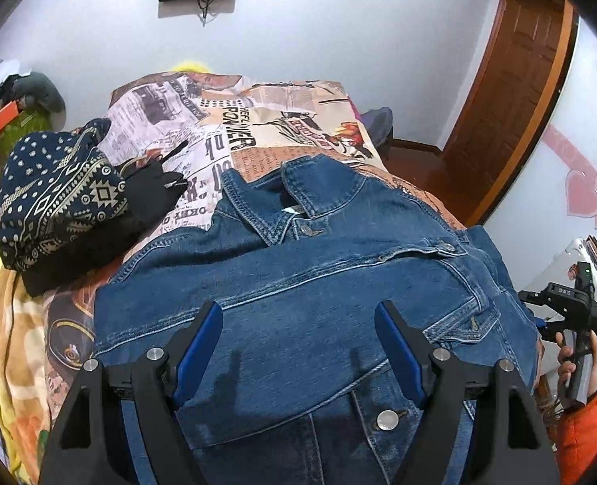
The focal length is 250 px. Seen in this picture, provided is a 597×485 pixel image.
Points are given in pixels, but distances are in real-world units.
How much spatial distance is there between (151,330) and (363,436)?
19.2cm

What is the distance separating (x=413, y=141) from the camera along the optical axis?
1.878 metres

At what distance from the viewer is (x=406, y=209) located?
0.998 ft

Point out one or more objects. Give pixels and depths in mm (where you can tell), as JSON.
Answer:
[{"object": "bed", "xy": [258, 115], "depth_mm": 575}, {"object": "blue denim jacket", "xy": [298, 287], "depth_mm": 203}, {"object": "folded patterned navy garment", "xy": [58, 199]}]

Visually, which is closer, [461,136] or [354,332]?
[354,332]

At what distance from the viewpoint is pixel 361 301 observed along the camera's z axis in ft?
0.616

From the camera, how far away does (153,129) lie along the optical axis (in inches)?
17.17

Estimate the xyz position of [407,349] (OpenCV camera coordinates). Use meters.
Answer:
(0.039, 0.038, 0.075)

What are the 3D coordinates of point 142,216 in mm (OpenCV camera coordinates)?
(-195, -32, 261)

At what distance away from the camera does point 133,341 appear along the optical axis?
0.174m

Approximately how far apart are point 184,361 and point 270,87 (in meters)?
0.737

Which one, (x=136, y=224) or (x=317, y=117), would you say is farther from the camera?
(x=317, y=117)

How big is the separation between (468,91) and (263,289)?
2308 millimetres

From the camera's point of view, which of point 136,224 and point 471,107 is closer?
point 136,224

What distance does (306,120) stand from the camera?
2.059 ft

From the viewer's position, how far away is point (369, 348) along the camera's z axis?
16.3 centimetres

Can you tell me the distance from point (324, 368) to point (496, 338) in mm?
194

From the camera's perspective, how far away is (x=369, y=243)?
9.59 inches
